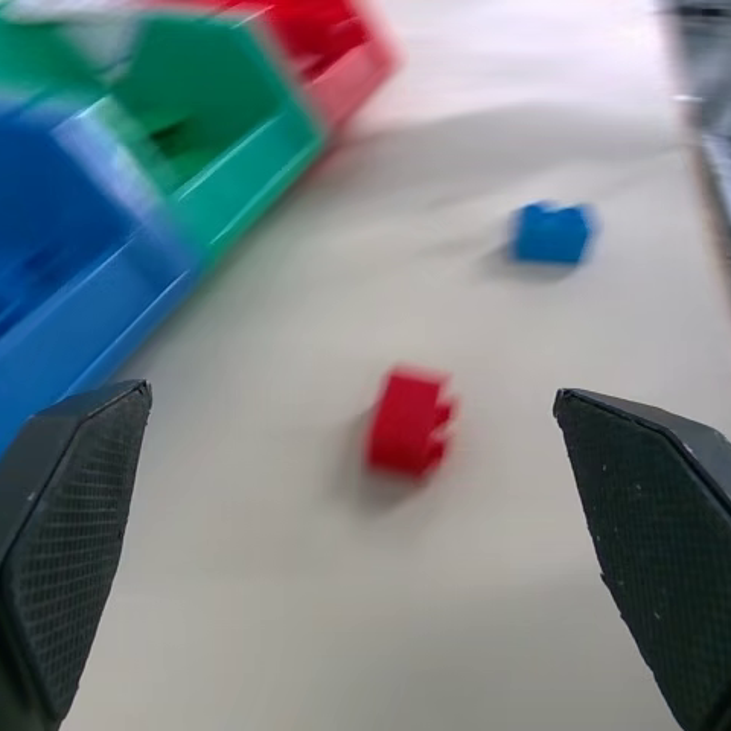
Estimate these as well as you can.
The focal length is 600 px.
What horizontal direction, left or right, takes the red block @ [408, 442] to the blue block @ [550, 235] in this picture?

right

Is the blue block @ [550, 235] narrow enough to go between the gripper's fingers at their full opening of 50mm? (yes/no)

yes

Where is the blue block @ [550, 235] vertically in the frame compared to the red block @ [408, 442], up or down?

up

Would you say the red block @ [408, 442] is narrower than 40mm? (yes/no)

yes

